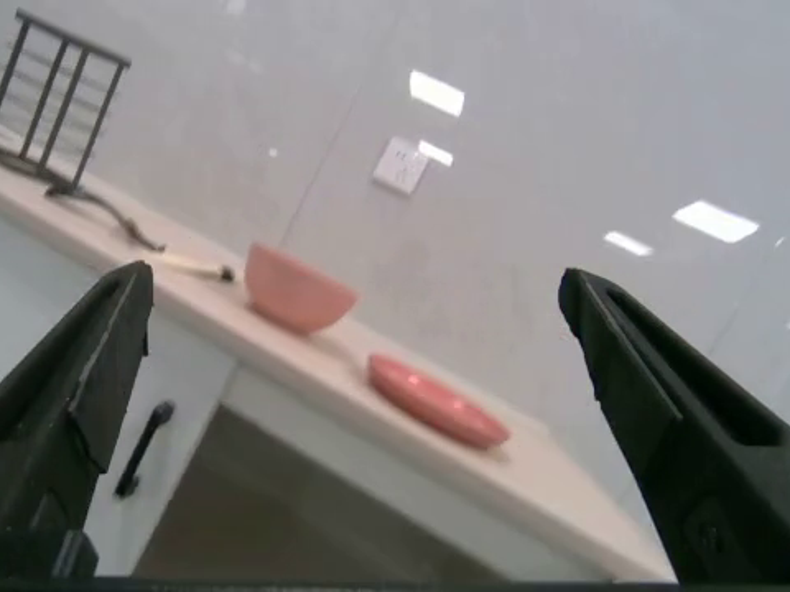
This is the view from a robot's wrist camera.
<question>Compared with the handle, is the pink bowl @ 298,298 down or up in the picture?</question>
<answer>Up</answer>
<question>Relative to the pink bowl @ 298,298, is the handle on the left or the right in the image?</question>
<answer>Left</answer>
